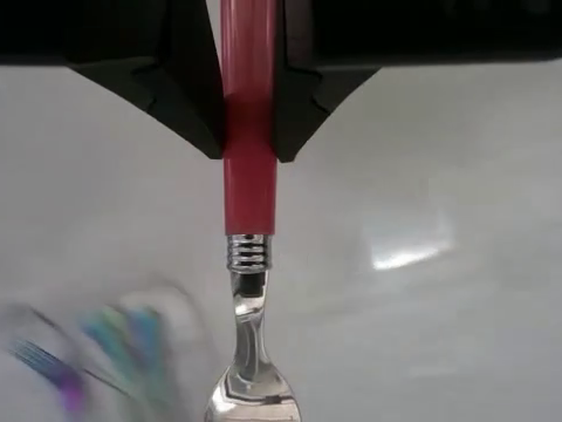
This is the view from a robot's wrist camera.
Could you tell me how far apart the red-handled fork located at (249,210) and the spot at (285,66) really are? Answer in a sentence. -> distance from the red-handled fork located at (249,210) to the spot at (285,66) is roughly 46 millimeters
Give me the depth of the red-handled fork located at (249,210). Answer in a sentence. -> The camera sees the red-handled fork located at (249,210) at a depth of 99 millimeters.
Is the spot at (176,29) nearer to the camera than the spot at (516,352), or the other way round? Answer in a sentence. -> Looking at the spot at (516,352) and the spot at (176,29), what sits nearer the lens is the spot at (176,29).
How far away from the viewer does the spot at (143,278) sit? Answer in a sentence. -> The picture puts the spot at (143,278) at a depth of 284 millimeters.
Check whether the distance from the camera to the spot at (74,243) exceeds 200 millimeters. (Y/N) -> Y
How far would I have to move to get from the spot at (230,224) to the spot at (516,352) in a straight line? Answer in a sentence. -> The direct distance between the spot at (230,224) and the spot at (516,352) works out to 195 millimeters.
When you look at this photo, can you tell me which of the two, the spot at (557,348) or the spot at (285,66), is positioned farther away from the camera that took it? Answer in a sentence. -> For the spot at (557,348) versus the spot at (285,66), the deeper object is the spot at (557,348).
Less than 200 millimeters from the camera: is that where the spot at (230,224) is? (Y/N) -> Y
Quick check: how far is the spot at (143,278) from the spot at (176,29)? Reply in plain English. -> Straight-line distance, the spot at (143,278) to the spot at (176,29): 248 millimeters.
